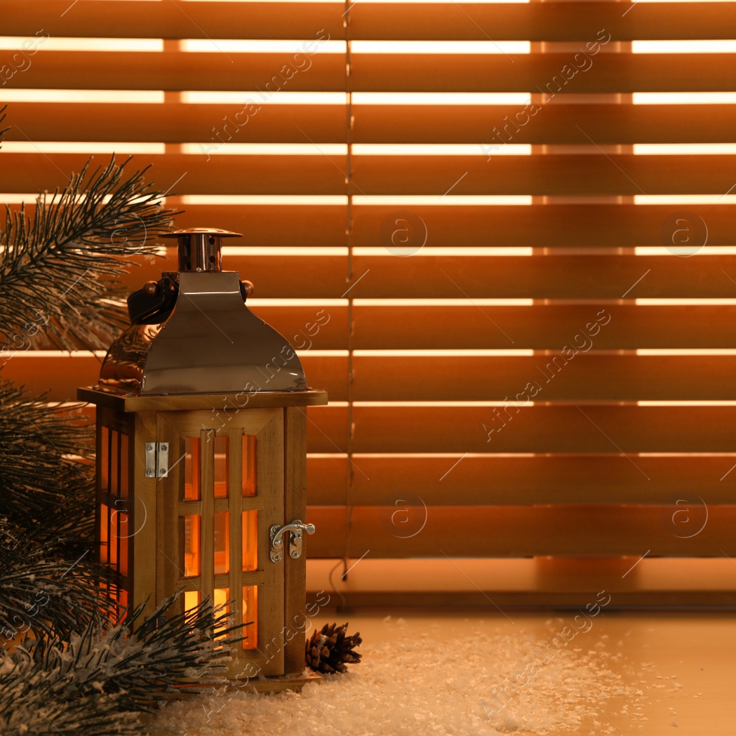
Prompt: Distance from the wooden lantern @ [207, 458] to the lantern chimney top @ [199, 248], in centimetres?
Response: About 14.2 centimetres

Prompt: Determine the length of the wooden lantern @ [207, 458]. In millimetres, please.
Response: About 306 millimetres

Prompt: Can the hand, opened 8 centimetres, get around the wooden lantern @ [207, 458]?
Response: Nope

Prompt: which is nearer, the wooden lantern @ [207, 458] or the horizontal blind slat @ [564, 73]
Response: The wooden lantern

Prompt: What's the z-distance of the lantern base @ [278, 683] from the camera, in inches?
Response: About 36.4 inches

